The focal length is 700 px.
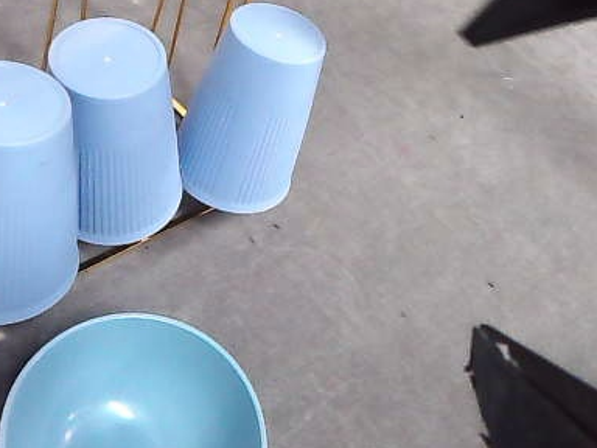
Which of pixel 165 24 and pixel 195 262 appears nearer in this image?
pixel 195 262

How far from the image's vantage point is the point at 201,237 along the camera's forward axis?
474 millimetres

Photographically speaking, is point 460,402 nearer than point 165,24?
Yes

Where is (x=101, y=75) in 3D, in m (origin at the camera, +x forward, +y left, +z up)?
(0.324, 0.093, 0.070)

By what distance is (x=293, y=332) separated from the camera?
1.490 feet

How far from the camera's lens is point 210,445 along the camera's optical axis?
0.36 m

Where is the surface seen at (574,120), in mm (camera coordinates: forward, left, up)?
(726, -273, 104)

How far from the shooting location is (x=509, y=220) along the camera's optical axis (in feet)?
1.96

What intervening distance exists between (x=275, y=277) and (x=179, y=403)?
0.420ft

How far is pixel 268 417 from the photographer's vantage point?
413mm

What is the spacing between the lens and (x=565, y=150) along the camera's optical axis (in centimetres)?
68.8

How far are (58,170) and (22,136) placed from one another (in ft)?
0.09

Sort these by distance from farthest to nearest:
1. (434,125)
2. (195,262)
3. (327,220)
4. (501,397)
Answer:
(434,125) > (327,220) > (195,262) > (501,397)

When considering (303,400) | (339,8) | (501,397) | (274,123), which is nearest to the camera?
(501,397)

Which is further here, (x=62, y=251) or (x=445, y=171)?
(x=445, y=171)

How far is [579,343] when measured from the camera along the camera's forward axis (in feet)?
1.76

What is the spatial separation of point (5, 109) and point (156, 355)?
151mm

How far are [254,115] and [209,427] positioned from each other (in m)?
0.17

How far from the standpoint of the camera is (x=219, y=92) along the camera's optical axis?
1.268 feet

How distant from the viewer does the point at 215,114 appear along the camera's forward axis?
394mm

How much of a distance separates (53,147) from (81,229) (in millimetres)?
103

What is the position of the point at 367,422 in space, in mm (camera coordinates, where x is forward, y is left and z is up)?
(434, -40, -118)

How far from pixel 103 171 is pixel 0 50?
0.24 meters
